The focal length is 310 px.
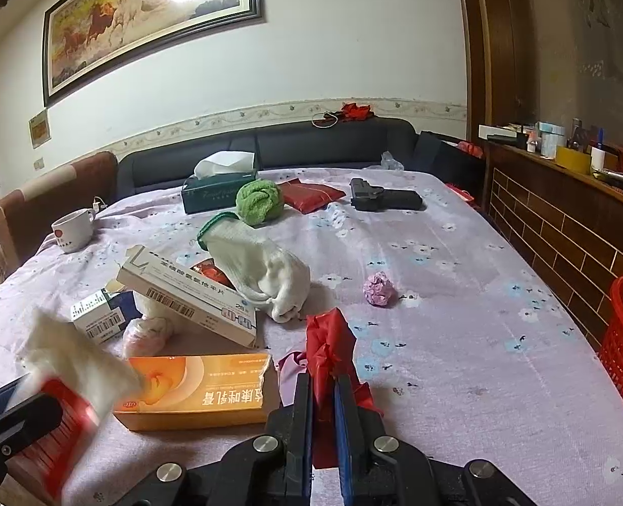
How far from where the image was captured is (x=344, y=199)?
1.783 ft

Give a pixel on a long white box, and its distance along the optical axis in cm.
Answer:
(188,292), 20.6 cm

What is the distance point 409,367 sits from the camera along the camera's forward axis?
0.193 meters

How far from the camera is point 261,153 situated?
5.075 ft

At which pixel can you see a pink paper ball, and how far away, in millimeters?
[380,288], 252 millimeters

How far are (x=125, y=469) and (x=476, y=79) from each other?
1737 mm

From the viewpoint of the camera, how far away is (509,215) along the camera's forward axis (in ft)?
3.057

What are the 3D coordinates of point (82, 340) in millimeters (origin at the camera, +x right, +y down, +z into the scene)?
(-116, 38, 120)

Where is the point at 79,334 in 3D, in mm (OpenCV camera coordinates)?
(-118, 35, 120)

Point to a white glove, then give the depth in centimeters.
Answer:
(264,267), 23.8 centimeters

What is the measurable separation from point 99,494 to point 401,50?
197.9 centimetres

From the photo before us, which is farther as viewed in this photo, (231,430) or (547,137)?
(547,137)

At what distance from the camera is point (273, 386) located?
0.561 ft

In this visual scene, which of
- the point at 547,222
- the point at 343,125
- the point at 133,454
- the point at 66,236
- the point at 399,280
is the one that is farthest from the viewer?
the point at 343,125

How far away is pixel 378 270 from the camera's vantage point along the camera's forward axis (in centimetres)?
31.1

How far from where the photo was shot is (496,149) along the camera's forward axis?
1.028 m

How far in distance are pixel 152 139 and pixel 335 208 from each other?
1851 mm

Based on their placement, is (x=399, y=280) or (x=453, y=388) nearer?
(x=453, y=388)

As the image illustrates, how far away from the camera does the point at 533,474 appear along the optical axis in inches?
4.03

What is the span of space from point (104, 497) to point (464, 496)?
18.4 cm
